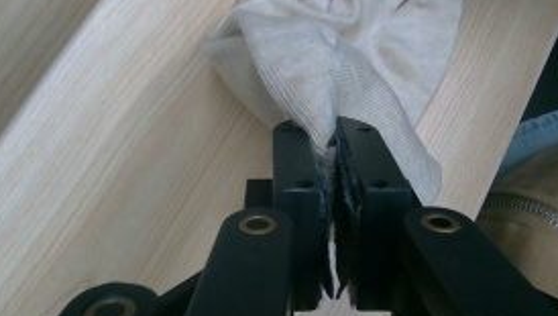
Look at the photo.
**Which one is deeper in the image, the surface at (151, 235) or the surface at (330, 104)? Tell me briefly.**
The surface at (151, 235) is the farther one.

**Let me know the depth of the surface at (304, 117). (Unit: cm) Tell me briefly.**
Somewhere near 12.4 centimeters.

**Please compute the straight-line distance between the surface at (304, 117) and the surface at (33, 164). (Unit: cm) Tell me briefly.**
Looks like 9.7 centimeters.

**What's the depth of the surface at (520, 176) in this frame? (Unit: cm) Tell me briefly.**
About 25.8 centimeters.

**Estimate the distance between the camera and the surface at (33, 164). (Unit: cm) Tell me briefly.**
Its depth is about 15.3 centimeters.

